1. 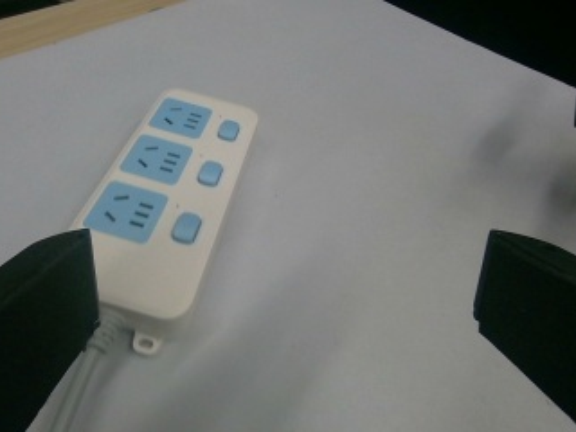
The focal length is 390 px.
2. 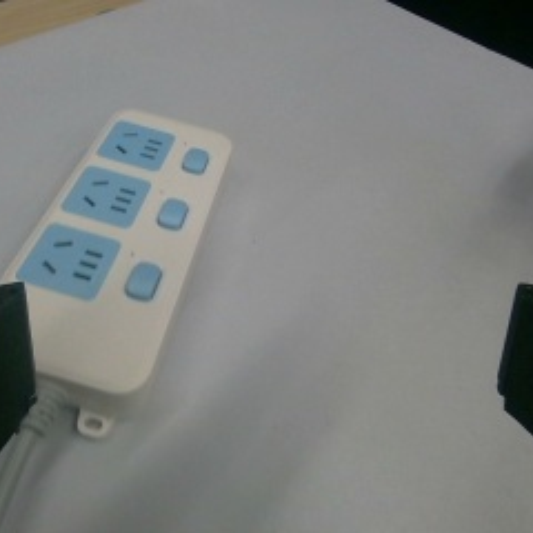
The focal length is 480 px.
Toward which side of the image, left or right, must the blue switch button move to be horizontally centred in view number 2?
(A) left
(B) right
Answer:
(B)
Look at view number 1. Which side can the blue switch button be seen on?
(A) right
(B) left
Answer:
(B)
